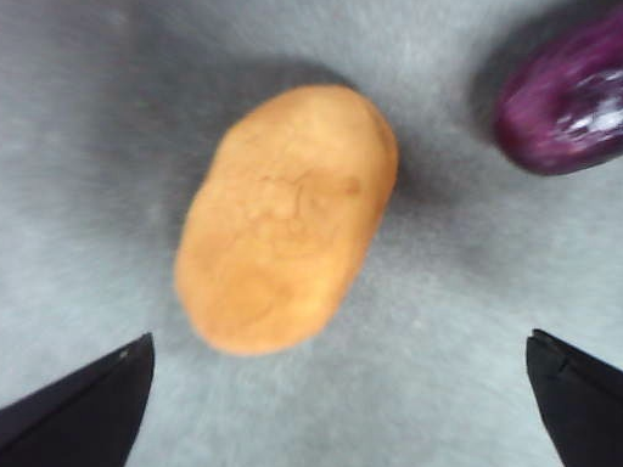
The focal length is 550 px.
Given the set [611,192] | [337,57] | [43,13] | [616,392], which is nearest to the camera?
[616,392]

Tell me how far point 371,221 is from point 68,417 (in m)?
0.097

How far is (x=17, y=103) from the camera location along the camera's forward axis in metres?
0.246

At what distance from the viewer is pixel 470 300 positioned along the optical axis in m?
0.200

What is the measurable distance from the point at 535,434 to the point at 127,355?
15.4 centimetres

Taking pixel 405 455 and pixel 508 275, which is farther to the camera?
pixel 405 455

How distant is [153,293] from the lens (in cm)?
24.1

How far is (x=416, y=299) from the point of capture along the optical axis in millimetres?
206

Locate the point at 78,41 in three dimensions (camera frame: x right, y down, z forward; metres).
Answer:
(-0.094, -0.078, 0.232)

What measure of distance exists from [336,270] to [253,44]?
0.329ft

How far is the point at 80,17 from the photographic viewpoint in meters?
0.230

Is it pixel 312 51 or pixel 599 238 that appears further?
pixel 312 51

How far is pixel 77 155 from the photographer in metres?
0.241

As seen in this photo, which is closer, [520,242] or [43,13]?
[520,242]

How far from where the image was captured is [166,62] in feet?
0.728

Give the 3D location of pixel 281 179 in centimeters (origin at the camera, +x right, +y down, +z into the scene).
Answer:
(-0.8, -1.5, 15.7)

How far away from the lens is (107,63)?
0.754ft

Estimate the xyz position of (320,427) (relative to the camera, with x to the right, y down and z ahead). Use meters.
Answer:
(0.004, 0.080, 0.227)

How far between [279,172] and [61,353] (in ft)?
0.538

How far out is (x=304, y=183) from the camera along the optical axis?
15.6 centimetres

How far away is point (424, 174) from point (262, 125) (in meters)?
0.066

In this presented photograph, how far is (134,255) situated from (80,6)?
103mm

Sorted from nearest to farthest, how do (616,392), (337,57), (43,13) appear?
(616,392)
(337,57)
(43,13)
